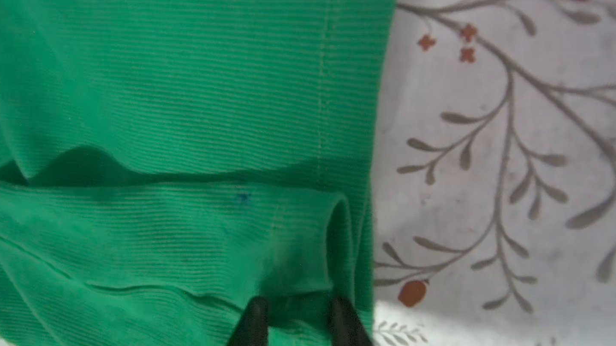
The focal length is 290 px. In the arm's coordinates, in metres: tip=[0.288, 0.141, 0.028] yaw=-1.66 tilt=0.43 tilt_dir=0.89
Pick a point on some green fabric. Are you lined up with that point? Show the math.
Green fabric: at (138, 54)
Where the gripper would land: (297, 313)
Gap right in the picture ≈ -0.052 m
Gap up in the picture ≈ 0.078 m
Picture right, in the arm's axes = (cos(yaw), sin(yaw)) = (cos(-1.66), sin(-1.66)) = (-0.089, -0.996)
Picture up, in the arm's axes = (-sin(yaw), cos(yaw)) = (0.996, -0.089)
Move = gap right × picture right + gap up × picture up = -0.052 × (-0.089, -0.996) + 0.078 × (0.996, -0.089) = (0.082, 0.045) m
Target = tip + move = (0.288, 0.141) + (0.082, 0.045) = (0.370, 0.186) m
Distance to move = √(0.082² + 0.045²) = 0.094 m
Lined up (within 0.02 m)? 0.094 ≥ 0.02, so no
